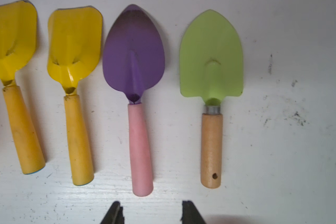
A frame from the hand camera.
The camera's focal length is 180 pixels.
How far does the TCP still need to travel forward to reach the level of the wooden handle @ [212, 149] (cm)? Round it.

Roughly 10 centimeters ahead of the tips.

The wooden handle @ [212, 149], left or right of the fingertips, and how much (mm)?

67 millimeters to the right, approximately.

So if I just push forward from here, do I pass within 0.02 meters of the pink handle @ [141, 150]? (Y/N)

N

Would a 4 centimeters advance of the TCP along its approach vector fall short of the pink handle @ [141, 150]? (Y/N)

Y

